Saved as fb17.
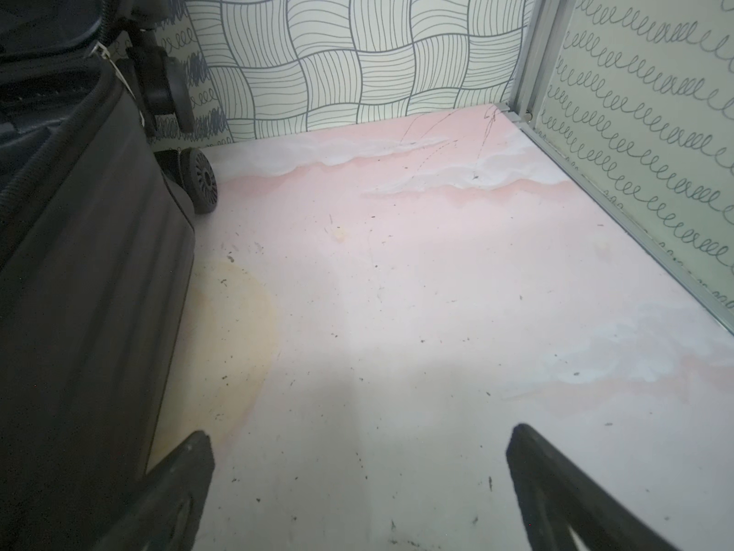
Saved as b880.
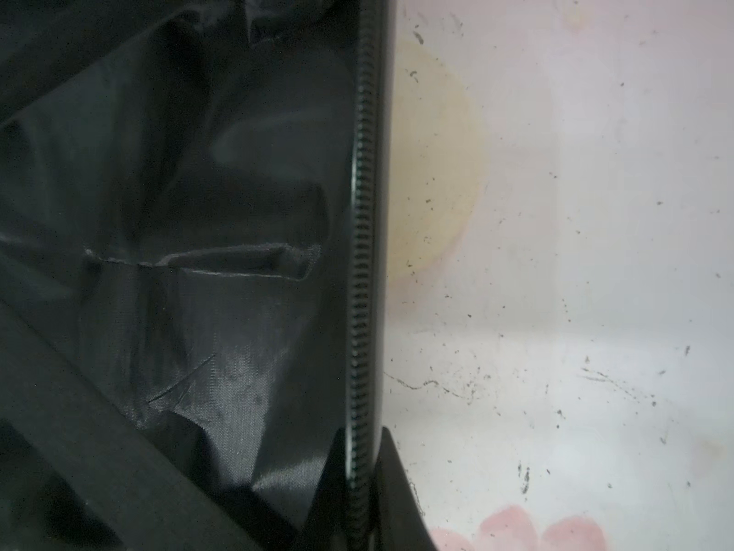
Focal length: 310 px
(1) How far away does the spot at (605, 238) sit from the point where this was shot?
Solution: About 7.0 in.
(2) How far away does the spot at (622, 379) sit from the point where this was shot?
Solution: About 6.7 in.
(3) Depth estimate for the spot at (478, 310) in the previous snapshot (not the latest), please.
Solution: About 8.3 in.
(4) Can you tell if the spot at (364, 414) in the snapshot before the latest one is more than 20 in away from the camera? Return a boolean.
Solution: False
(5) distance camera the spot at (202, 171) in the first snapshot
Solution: About 10.4 in.
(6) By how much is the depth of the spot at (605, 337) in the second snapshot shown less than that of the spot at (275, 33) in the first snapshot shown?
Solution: 5.9 in.
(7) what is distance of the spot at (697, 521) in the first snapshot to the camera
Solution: About 5.4 in.
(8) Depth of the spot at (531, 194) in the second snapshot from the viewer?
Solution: About 7.2 in.
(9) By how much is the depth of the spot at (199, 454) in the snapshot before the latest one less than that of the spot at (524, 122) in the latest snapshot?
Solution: 3.9 in.
